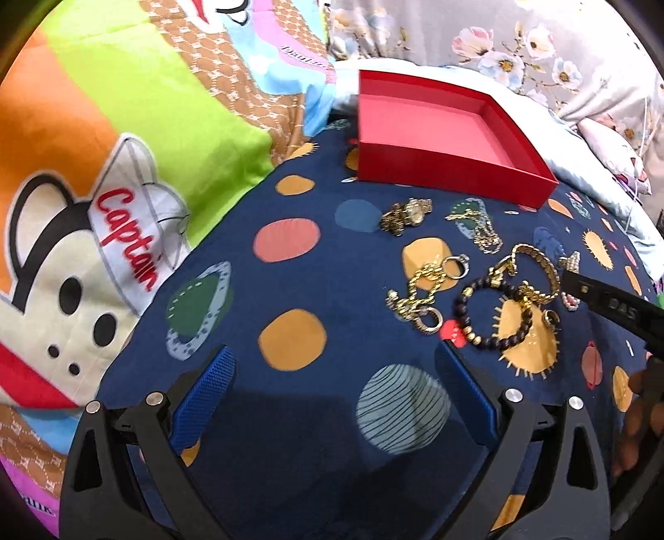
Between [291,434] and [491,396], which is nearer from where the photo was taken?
[491,396]

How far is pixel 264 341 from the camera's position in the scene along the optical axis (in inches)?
5.25

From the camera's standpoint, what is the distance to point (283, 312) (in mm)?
146

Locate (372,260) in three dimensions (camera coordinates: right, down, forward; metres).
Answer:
(0.028, -0.007, 0.175)

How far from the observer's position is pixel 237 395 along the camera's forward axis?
11.3 cm

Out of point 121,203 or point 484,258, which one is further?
point 484,258

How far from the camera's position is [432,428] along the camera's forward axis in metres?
0.104

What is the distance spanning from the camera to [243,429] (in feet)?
0.334

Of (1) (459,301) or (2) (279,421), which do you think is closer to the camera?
(2) (279,421)

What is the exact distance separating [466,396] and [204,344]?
0.134 m

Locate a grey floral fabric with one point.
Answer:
(477, 38)

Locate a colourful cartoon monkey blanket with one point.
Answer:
(103, 175)

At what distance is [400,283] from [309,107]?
12.34 inches

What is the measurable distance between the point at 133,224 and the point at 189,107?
0.113 m

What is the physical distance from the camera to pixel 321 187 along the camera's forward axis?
235mm

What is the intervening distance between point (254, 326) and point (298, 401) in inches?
1.95

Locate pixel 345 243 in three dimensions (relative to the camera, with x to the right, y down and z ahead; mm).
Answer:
(10, -19, 185)

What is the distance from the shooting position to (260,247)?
0.591ft

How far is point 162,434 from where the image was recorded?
0.048 metres
